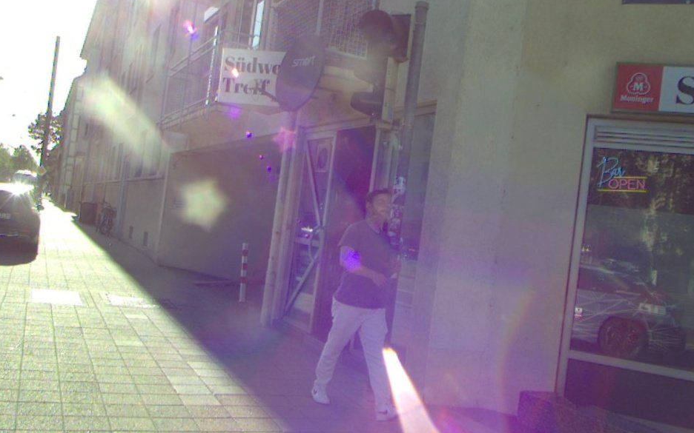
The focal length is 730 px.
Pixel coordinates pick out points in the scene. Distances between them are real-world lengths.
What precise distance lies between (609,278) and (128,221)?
19.1 metres

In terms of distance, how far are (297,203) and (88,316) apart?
9.93ft

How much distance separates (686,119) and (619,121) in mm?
513

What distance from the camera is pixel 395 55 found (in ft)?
20.6

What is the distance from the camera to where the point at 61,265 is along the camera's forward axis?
1478cm

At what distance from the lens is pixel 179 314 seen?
1004 cm

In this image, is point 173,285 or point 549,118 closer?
point 549,118

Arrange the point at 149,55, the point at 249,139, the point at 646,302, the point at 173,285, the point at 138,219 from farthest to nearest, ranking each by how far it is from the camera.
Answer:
the point at 149,55, the point at 138,219, the point at 173,285, the point at 249,139, the point at 646,302

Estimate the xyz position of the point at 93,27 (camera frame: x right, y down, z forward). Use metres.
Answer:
(-19.21, -13.73, 53.72)

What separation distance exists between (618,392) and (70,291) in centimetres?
794

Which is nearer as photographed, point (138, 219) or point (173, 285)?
point (173, 285)

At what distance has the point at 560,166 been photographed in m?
6.65

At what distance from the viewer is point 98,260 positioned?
16686mm

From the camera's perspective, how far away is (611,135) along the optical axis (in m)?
6.52

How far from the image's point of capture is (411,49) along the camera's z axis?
6321 millimetres

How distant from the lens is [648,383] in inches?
251

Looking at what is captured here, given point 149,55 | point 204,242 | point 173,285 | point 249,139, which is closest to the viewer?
point 249,139

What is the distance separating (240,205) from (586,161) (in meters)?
12.3

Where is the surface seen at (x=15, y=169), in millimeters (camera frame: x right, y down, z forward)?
(-21205, -2874, 44974)

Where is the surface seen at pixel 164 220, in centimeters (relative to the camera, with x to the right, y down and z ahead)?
(-438, 10, 1716)

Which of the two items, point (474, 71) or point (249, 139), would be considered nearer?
point (474, 71)

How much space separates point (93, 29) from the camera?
54470 millimetres

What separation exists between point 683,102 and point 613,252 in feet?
4.33
